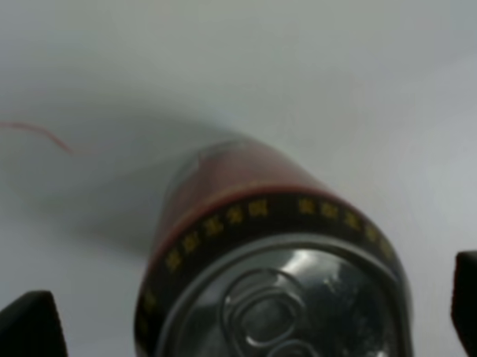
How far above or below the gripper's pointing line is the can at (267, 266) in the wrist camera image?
That's 2.4 cm up, gripper frame.

